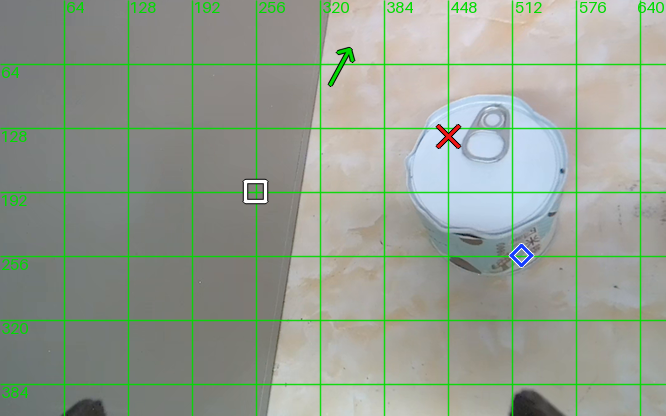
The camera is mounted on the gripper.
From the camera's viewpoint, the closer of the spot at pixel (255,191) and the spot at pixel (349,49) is the spot at pixel (255,191).
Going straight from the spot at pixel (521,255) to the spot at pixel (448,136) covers 2.8 in.
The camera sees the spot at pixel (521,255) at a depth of 9.0 in.
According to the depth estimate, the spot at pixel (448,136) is 8.8 in from the camera.
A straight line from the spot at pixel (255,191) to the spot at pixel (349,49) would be 6.5 in long.
